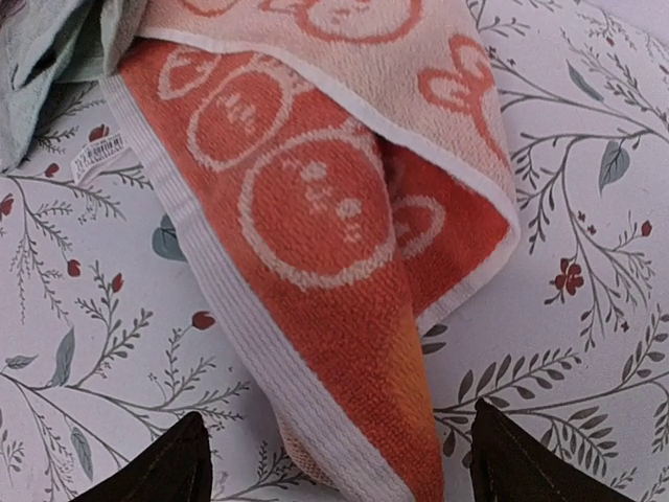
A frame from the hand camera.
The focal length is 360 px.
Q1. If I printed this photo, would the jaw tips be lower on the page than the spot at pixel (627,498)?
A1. no

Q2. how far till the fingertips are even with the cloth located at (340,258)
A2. 0.8 in

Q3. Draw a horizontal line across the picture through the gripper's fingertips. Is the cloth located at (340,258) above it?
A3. yes

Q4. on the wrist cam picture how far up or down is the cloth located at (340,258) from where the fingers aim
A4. up by 1.8 in

